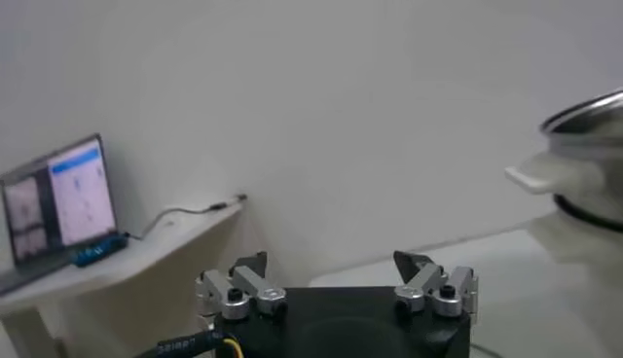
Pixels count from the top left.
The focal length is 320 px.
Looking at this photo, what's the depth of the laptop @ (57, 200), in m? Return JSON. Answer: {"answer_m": 0.837}
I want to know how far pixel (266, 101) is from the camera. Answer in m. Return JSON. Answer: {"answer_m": 0.697}
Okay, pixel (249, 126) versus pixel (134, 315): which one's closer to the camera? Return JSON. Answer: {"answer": "pixel (249, 126)"}
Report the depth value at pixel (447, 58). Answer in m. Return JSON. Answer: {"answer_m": 0.590}
